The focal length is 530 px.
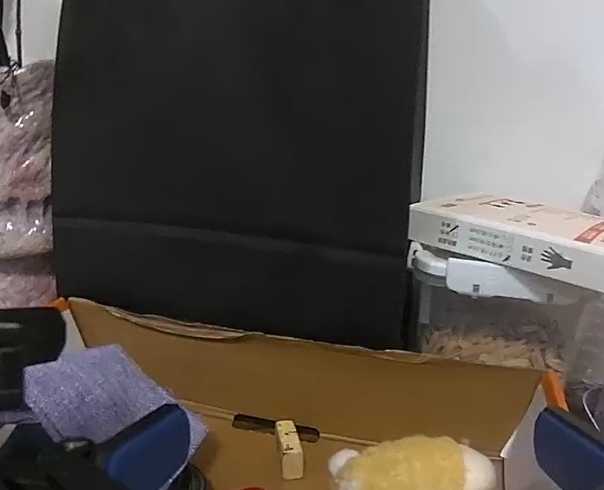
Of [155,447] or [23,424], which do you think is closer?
[155,447]

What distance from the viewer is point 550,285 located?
0.869 ft

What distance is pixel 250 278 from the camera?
1.049 feet

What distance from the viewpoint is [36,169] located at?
1.191ft

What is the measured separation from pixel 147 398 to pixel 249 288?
9.2 cm

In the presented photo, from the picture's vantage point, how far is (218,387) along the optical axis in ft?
1.11

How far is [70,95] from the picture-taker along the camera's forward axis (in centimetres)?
33.1

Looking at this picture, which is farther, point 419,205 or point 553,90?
point 553,90

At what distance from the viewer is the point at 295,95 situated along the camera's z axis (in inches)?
11.16

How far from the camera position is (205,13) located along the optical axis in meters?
0.29

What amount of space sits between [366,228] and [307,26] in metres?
0.12

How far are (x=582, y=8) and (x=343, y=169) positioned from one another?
0.23m

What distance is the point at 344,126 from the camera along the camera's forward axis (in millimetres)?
277

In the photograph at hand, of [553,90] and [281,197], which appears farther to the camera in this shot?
[553,90]

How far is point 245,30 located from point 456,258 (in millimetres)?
176

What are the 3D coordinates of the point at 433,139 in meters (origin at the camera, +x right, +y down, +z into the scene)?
(0.096, -0.079, 0.379)

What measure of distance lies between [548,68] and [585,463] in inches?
12.76

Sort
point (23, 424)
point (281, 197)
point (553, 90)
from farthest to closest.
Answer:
point (553, 90), point (281, 197), point (23, 424)

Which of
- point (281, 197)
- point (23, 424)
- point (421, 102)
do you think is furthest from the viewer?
point (281, 197)

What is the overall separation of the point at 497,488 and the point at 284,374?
147mm

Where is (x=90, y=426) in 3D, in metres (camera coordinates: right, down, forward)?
(-0.098, 0.080, 0.218)

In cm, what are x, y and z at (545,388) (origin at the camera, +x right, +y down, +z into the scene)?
(13.3, 7.9, 26.3)

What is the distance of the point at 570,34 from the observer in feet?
1.07
